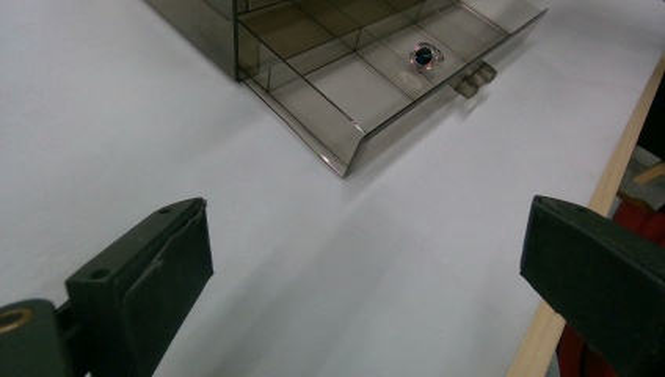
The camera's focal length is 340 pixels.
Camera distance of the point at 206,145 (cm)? About 16.0 centimetres.
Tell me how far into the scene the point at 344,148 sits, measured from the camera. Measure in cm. Maybe 16.2 centimetres.
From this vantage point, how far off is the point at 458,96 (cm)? It's about 22.3 centimetres away.
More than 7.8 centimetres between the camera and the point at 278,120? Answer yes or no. Yes.
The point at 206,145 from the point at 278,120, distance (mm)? Looks like 40 millimetres.
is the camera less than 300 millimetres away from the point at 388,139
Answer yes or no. Yes.
